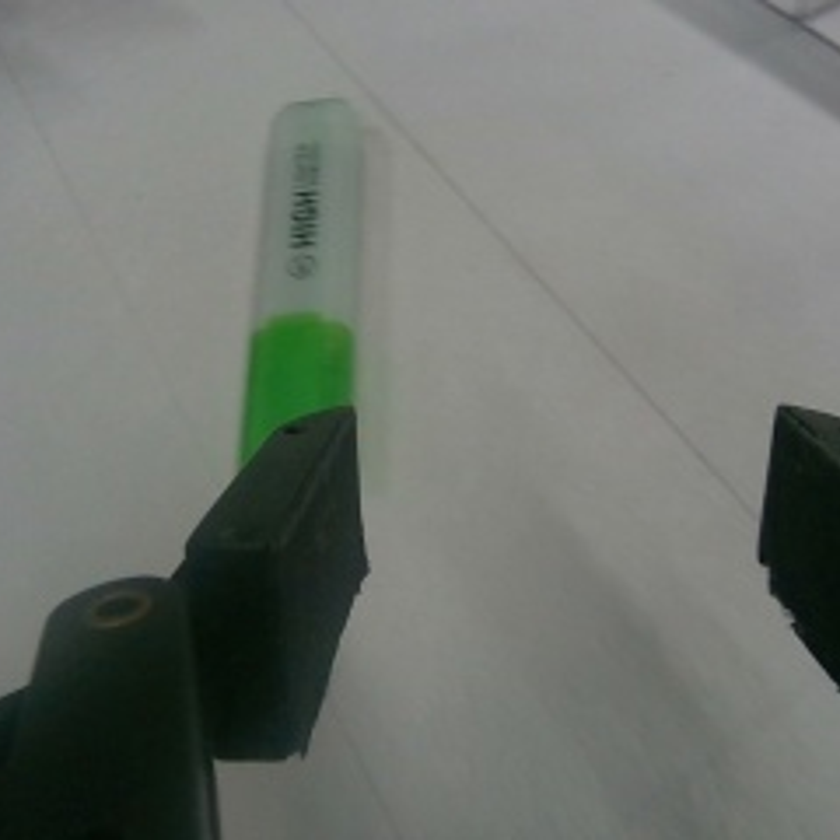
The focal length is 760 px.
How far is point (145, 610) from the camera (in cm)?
6.5
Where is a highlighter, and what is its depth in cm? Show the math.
Location: (302, 278)
Opposite edges: (257, 278), (358, 287)
Size in the image = √((358 − 257)² + (287 − 278)²) = 101 px
Actual size ≈ 2.4 cm
Distance = focal length × actual size / size in the image = 760 × 2.4 / 101 = 18.1 cm
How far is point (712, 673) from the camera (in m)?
0.146
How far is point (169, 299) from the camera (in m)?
0.203
